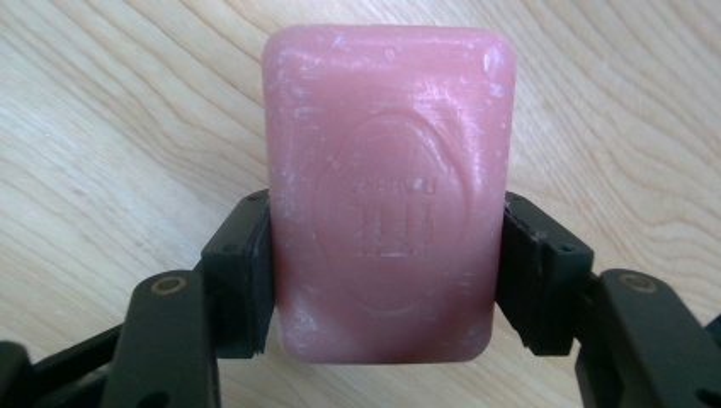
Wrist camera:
### Estimate the camera's range to the pink soap bar at x=388, y=192.
72 mm, roughly.

### does the surface at x=669, y=92 sit further than 260 mm away from the lens
no

### Relative to the camera, is the surface at x=267, y=379 farther off than the surface at x=465, y=315?
yes

### Say how much deeper the surface at x=116, y=226 sits than the surface at x=500, y=60.
68 mm behind.

### How far away from the viewer does the surface at x=466, y=38 sit?
Roughly 66 mm.

### How far does the camera sit from the surface at x=459, y=170?
71 mm, roughly.

### Could you tell me how far apart the surface at x=116, y=226 and the pink soap bar at x=388, y=192 really are?
Just about 114 mm.

